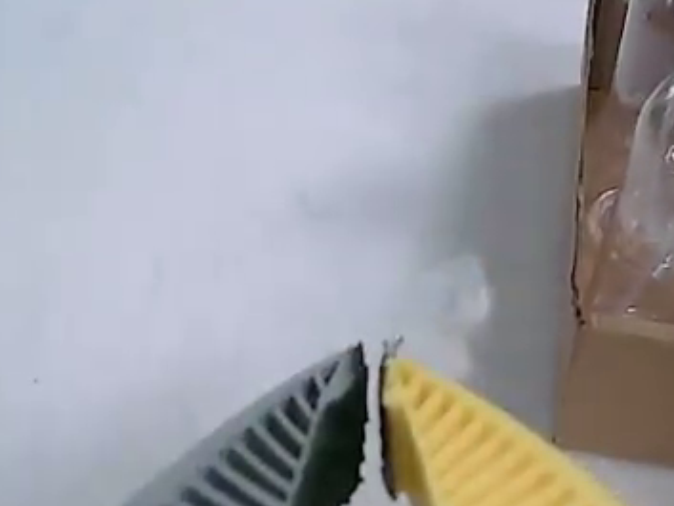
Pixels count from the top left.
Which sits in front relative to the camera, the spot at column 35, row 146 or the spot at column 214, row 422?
The spot at column 214, row 422
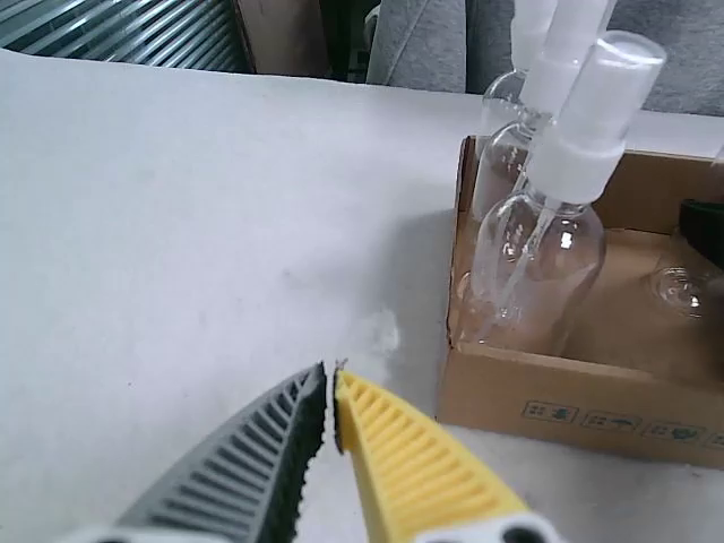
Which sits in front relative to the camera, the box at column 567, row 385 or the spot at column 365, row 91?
The box at column 567, row 385
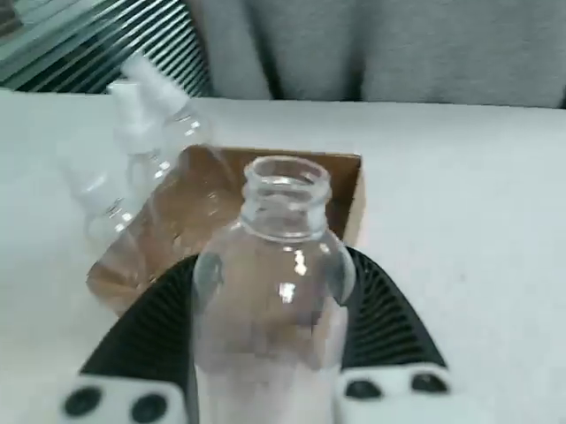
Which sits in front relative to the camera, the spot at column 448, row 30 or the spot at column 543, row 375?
The spot at column 543, row 375
